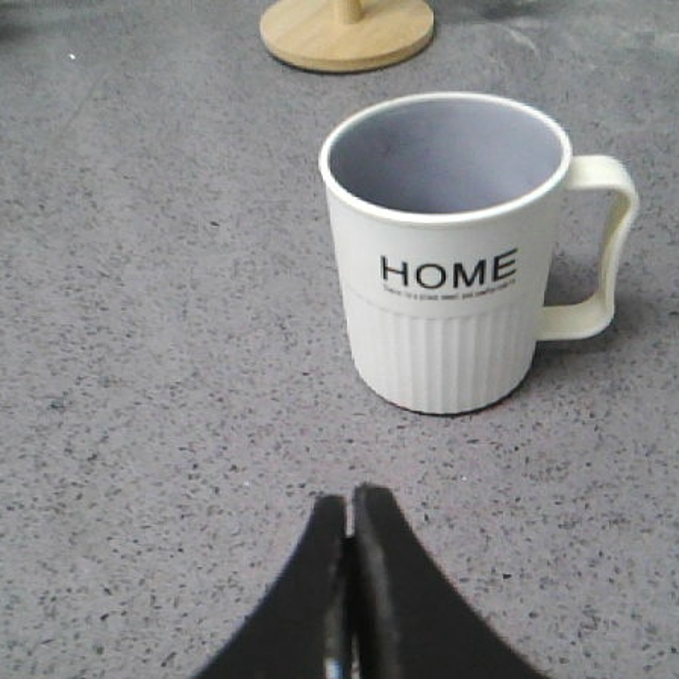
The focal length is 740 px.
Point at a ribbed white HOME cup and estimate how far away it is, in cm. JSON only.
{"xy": [447, 182], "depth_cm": 30.2}
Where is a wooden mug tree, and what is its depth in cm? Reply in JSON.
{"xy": [337, 37], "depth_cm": 52.4}
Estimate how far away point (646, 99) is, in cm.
45.6
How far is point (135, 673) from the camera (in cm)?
22.9
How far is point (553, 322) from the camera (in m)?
0.31
